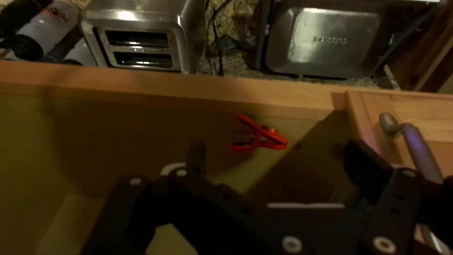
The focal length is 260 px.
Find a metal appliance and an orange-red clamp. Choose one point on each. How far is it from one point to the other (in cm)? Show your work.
Metal appliance: at (143, 34), depth ~ 60.5 cm
Orange-red clamp: at (276, 142), depth ~ 30.9 cm
Difference in the image plane ~ 34.6 cm
Depth difference = 60.5 - 30.9 = 29.6 cm
Straight-line distance = sqrt(difference in the image plane**2 + depth difference**2) = sqrt(34.6**2 + 29.6**2) = 45.5 cm
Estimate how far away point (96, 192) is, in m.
0.482
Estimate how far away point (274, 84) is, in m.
0.301
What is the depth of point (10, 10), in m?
0.689
